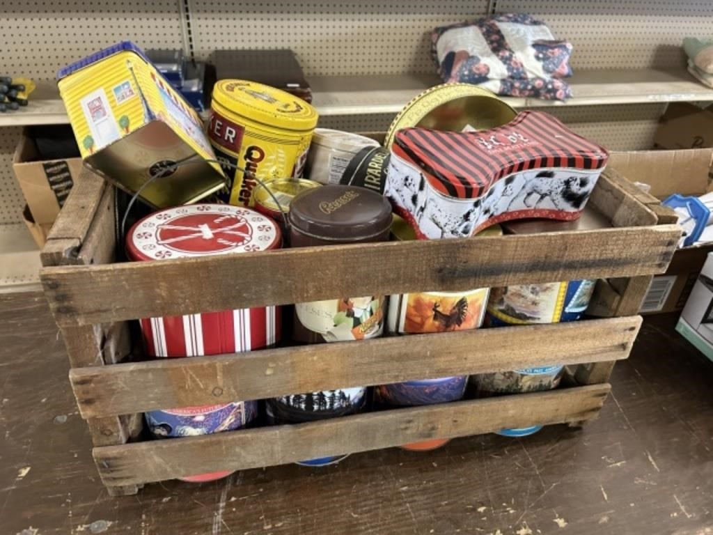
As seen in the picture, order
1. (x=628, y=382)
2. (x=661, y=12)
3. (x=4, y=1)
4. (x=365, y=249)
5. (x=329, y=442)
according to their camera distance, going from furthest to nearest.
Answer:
(x=661, y=12) > (x=4, y=1) > (x=628, y=382) > (x=329, y=442) > (x=365, y=249)

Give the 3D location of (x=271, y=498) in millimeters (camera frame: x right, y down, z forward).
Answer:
(-148, 404, 995)

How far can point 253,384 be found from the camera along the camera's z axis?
88 cm

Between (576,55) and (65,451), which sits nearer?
(65,451)

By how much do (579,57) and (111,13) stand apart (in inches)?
66.2

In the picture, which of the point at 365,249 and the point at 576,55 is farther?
the point at 576,55

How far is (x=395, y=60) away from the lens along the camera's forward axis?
6.71 ft

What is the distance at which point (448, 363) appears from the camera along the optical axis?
952 millimetres

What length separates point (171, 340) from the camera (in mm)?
872

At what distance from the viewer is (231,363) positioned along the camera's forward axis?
86 centimetres

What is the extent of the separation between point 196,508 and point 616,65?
2.21 metres

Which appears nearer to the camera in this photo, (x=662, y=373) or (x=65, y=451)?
(x=65, y=451)

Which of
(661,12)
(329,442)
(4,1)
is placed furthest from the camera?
(661,12)

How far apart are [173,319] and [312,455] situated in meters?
0.35

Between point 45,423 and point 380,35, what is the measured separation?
1.56m

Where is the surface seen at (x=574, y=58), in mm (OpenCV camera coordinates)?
(844, -809, 2205)

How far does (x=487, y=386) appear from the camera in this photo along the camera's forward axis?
42.6 inches

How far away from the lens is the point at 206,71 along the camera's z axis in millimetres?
1812

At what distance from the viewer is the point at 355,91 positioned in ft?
6.15

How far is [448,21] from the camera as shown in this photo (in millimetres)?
2008

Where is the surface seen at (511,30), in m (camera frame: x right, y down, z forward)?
(0.51, -0.78, 1.87)

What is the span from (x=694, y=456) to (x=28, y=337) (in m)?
1.46

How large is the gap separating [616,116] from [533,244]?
6.07 ft
